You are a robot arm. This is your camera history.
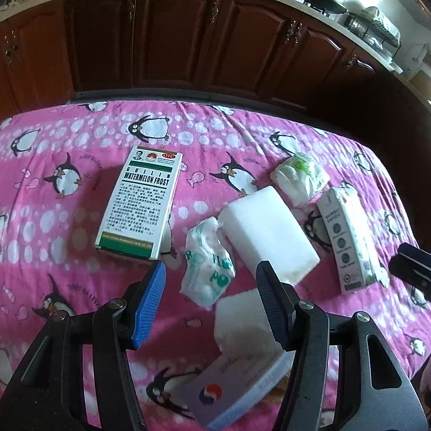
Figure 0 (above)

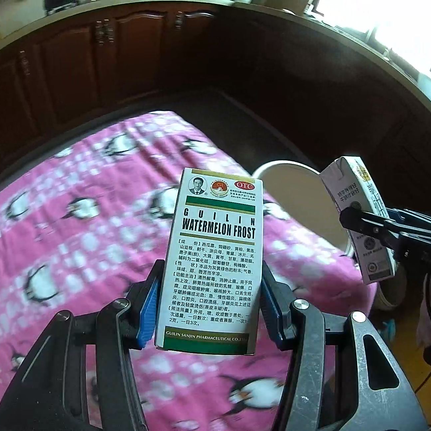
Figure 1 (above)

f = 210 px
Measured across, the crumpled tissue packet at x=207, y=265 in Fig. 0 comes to 3.2 centimetres.
